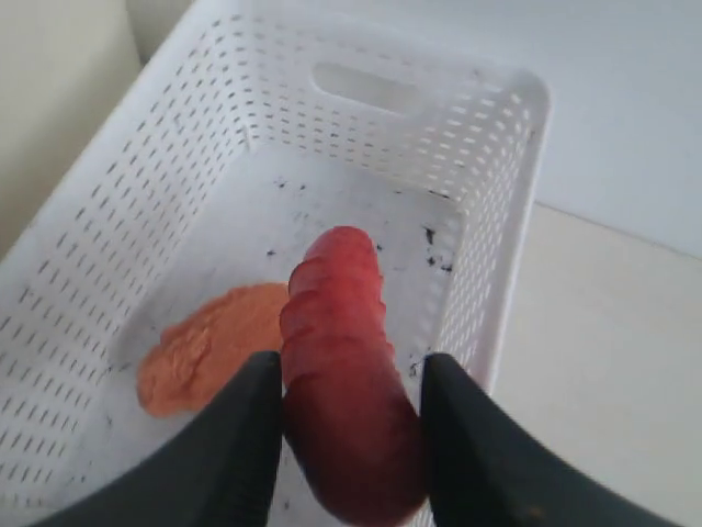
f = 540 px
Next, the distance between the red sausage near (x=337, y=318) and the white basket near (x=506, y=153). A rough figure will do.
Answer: 14cm
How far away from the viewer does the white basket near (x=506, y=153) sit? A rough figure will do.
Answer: 22cm
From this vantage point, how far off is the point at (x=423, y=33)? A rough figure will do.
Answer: 22cm
